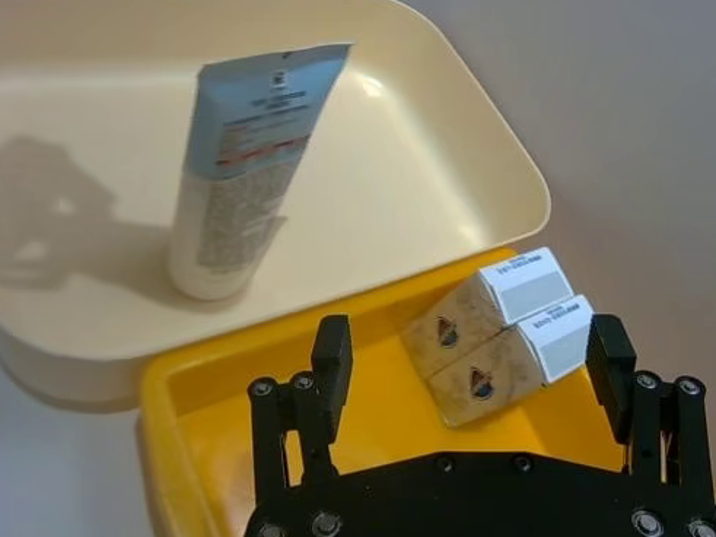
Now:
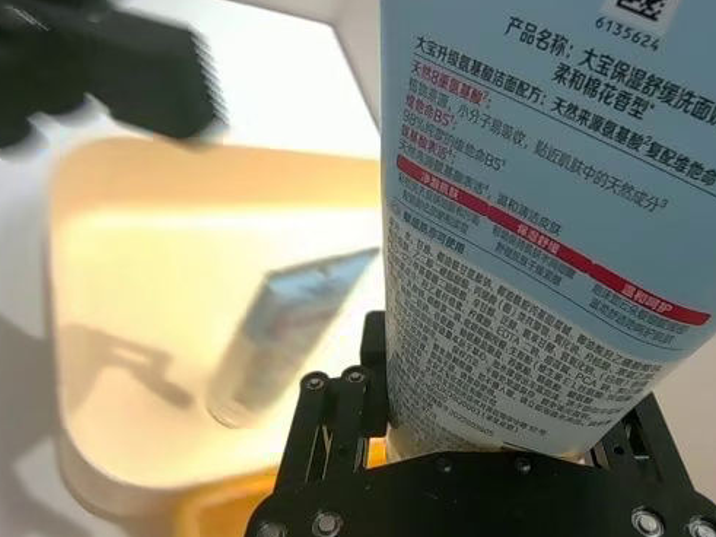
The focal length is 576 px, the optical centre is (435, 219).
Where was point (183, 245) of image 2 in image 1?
[117, 110]
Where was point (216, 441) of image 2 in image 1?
[187, 321]
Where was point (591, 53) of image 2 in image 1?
moved
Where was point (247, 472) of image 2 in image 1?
[220, 330]
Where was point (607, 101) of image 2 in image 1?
moved
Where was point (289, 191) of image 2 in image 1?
[236, 41]
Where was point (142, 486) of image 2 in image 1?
[89, 355]
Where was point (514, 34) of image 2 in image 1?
moved
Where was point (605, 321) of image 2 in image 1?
moved
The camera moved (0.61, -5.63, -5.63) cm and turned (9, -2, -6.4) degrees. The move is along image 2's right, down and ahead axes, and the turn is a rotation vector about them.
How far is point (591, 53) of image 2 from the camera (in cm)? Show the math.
Match in image 1: it moved, so can't triangulate
Estimated depth ≈ 6.8 cm
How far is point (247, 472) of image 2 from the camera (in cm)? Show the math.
Match in image 1: (220, 330)
Lens distortion: small
Without the rotation = (220, 330) rotated by (-9, 2, 6.4) degrees = (218, 400)
Disparity in y = 400 - 472 = -72 px
Pixels from centre = 400 - 219 = 181 px
Depth = (focal length * move down - pixels from centre * move ahead) / disparity = (576 * (-5.63) - 181 * (-5.63)) / (-72) = (-3242.88 - (-1019.03)) / (-72) = -2223.85 / (-72) = 30.9 cm
